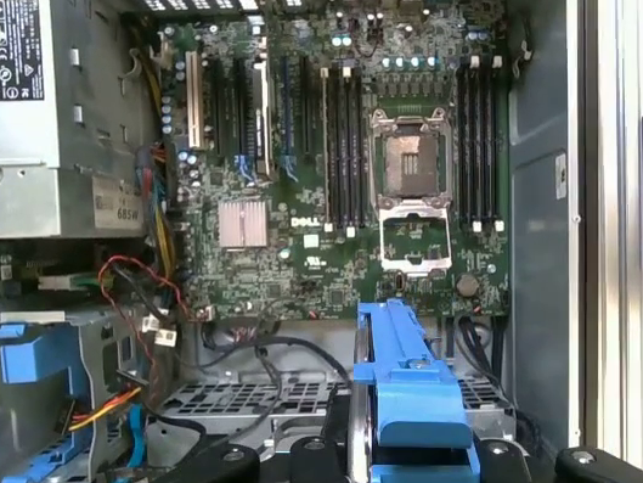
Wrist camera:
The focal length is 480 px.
the green motherboard measured width = 32 centimetres
